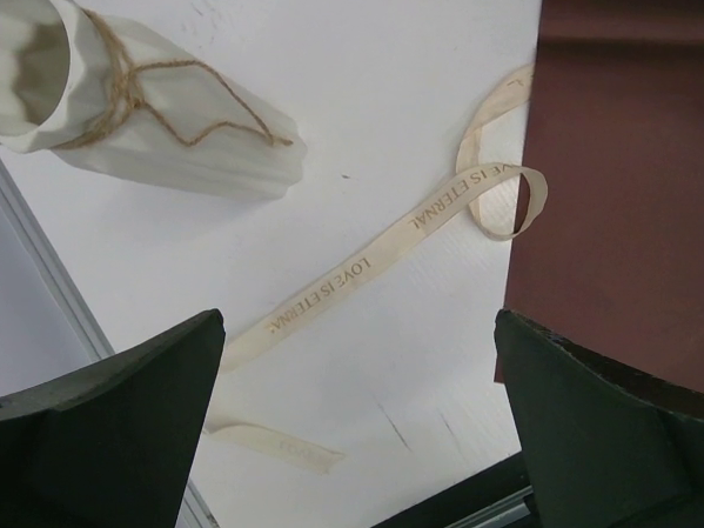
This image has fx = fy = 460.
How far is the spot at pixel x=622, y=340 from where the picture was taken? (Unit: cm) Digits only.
35.0
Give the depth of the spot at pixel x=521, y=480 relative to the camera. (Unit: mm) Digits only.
380
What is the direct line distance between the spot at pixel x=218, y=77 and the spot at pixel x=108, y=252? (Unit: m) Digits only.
0.286
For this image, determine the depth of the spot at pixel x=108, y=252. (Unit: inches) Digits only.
18.1
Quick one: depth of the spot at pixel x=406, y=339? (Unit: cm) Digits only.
39.2
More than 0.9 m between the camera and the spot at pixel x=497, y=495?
no
